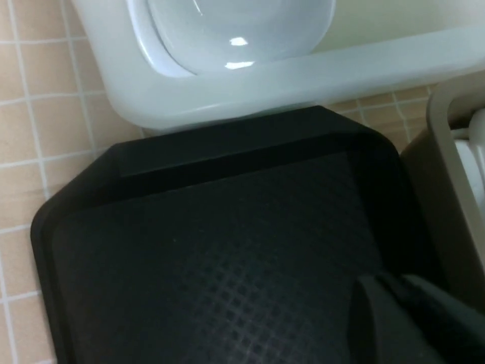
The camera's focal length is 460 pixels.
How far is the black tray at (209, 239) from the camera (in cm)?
36.5
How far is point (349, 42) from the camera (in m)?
0.426
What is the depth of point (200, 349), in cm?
34.1
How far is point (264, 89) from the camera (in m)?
0.236
